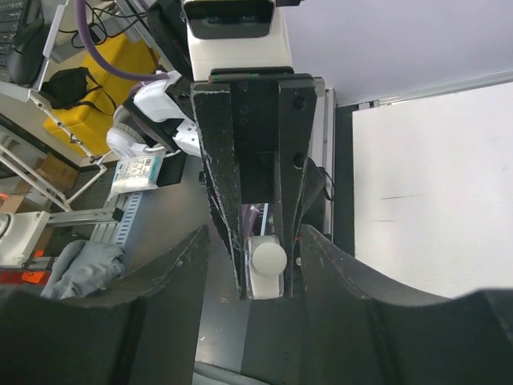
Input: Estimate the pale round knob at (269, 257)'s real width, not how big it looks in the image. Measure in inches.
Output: roughly 0.6 inches
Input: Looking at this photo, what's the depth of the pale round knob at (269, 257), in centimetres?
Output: roughly 14.2 centimetres
